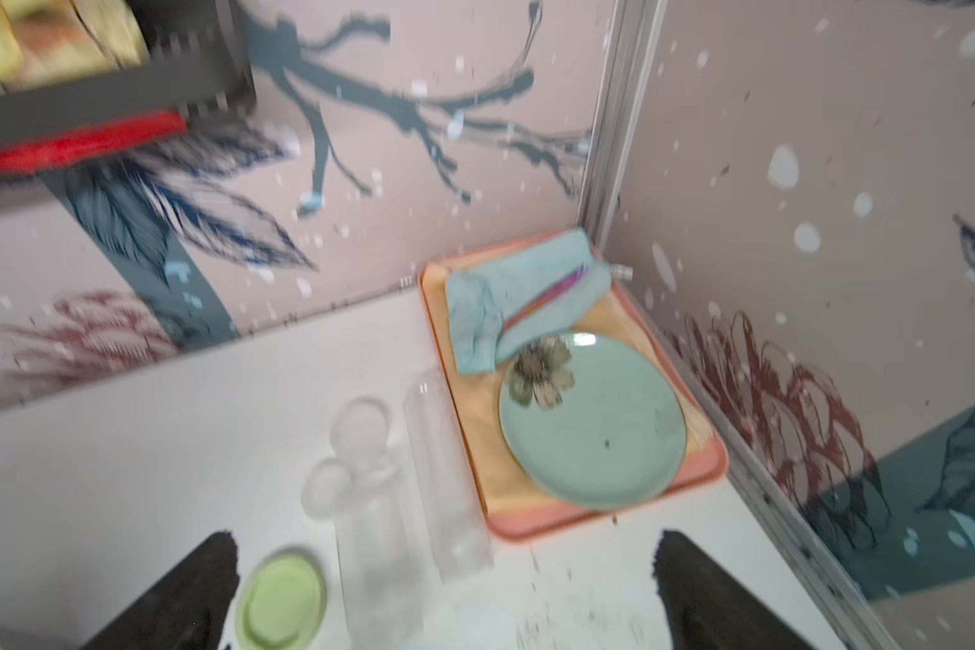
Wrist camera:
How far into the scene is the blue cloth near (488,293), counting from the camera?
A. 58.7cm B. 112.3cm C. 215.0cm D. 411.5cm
A
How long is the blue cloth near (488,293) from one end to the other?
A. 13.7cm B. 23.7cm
B
